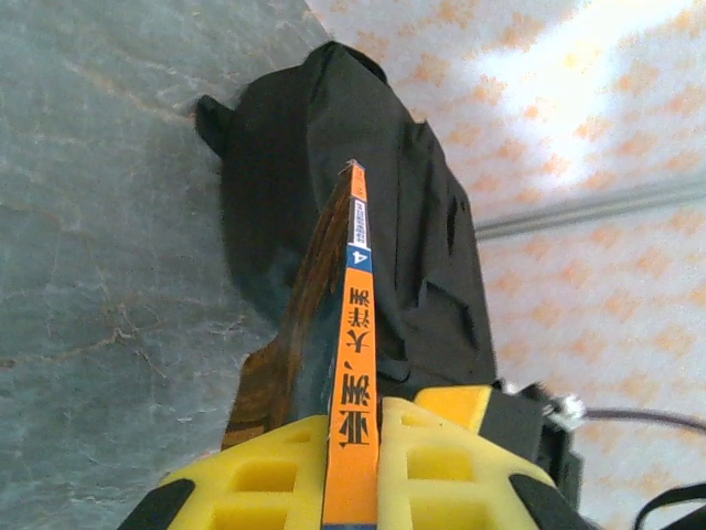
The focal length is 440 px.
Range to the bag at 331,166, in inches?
The depth is 14.0 inches.
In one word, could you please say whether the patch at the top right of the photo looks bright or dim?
Bright
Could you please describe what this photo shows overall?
A yellow gripper holds a thin item whose narrow edge, printed with Chinese characters, faces the camera. Behind it, a dark bag rests on a grey, marble-like surface. To the right is a pale wall or panel with a repeating orange pattern, along with some dark cables.
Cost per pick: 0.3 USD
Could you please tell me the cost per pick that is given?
0.3 USD
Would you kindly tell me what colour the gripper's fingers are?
Mostly yellow
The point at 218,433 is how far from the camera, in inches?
Somewhere near 12.4 inches.
